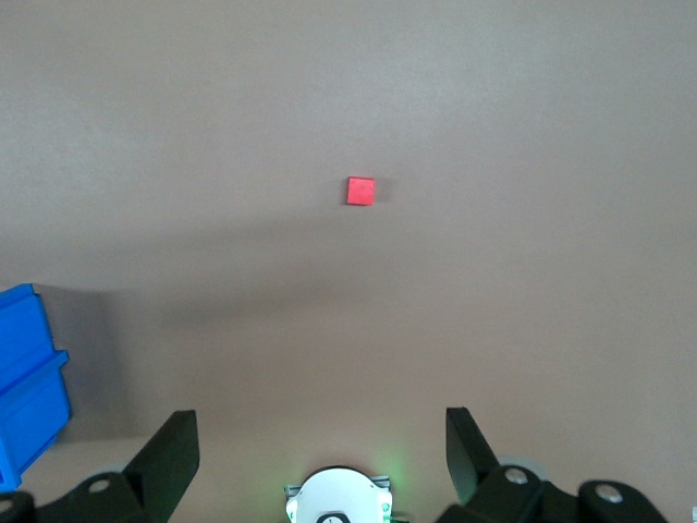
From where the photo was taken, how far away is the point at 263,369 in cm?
68.3

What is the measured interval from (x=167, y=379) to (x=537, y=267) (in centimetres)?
61.5

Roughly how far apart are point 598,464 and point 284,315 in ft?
1.993

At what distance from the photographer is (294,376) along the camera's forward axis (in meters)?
0.686

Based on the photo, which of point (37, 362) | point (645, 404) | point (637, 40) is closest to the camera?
point (637, 40)

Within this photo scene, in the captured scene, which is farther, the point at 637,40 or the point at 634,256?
the point at 634,256

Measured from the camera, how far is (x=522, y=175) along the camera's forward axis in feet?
1.979

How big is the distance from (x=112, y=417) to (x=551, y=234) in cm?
76.9

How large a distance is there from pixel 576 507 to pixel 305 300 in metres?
0.566

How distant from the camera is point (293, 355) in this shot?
67.6 cm

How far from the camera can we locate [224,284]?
644 mm

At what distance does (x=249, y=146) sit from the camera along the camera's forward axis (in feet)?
1.941

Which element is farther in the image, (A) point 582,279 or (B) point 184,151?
(A) point 582,279

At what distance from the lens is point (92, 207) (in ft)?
2.007

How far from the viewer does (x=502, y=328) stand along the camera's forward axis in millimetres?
665

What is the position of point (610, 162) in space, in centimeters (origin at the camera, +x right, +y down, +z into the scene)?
(37.1, -14.4, 59.8)

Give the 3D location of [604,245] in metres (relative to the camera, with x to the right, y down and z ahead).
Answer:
(0.383, -0.026, 0.630)

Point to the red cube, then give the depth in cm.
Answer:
[359, 191], 57.6 cm
